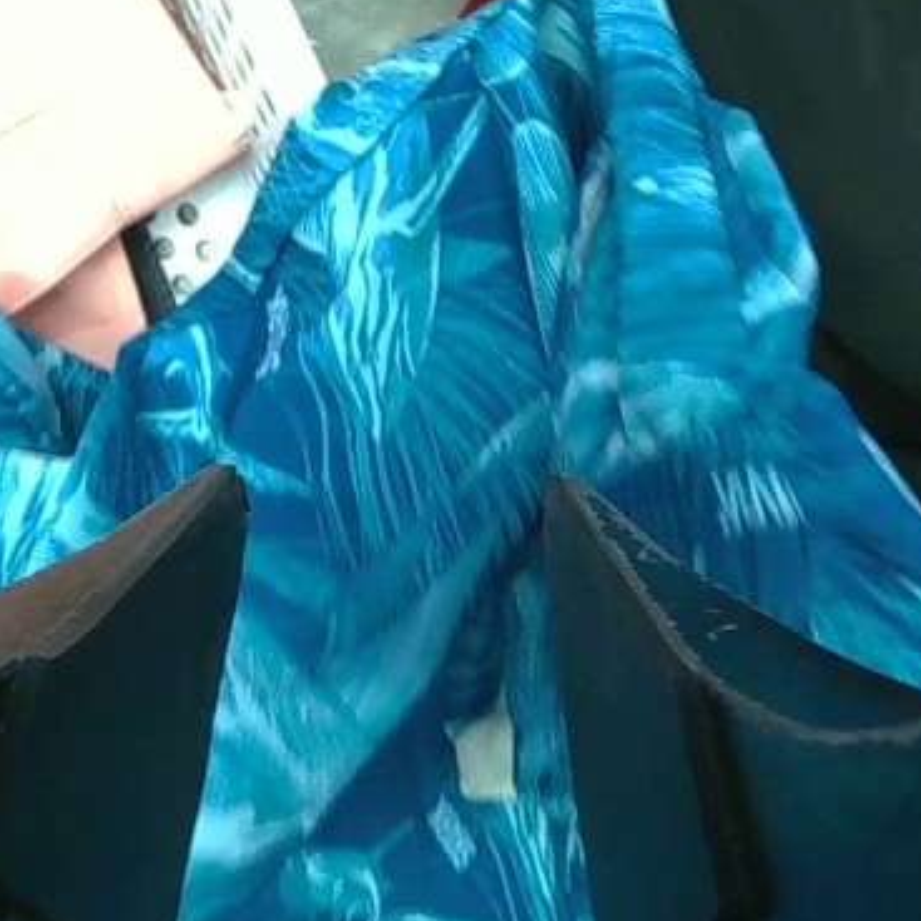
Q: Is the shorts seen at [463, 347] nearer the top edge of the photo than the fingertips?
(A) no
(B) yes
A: B
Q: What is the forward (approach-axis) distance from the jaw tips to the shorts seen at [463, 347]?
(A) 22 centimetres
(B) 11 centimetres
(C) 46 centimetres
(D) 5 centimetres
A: D
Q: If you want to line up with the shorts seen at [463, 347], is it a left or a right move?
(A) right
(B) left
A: A
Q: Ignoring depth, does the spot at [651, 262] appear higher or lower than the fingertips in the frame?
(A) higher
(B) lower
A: A
